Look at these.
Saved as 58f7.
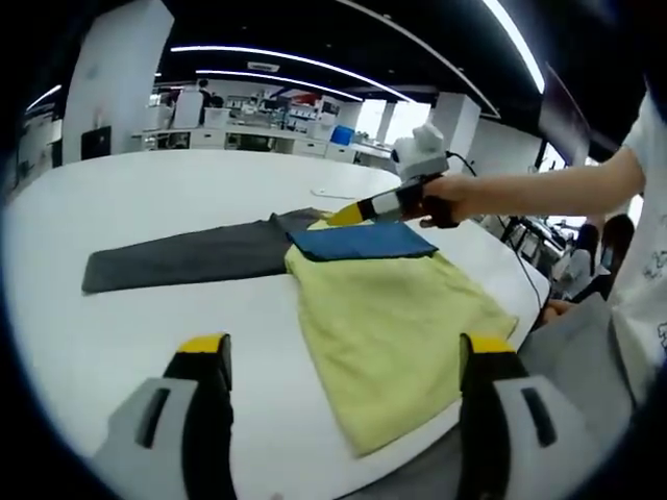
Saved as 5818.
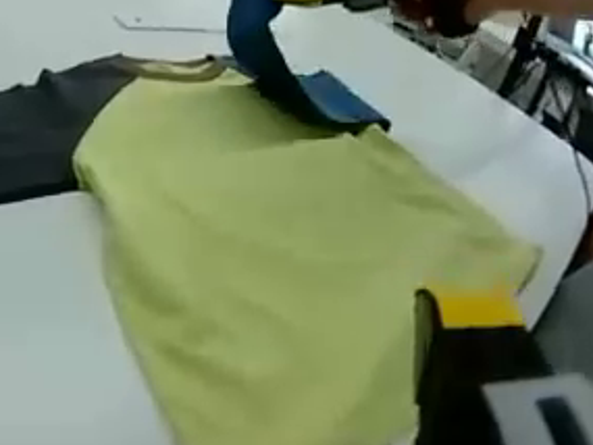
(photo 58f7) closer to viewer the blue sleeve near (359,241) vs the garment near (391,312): the garment
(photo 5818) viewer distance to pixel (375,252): 328 mm
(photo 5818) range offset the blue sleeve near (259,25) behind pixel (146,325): 139 mm
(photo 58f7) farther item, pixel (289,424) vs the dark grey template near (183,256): the dark grey template near (183,256)
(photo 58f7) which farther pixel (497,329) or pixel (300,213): pixel (300,213)
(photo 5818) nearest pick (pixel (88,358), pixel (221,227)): pixel (88,358)
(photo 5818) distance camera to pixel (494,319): 105 mm
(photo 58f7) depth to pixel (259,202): 462 mm
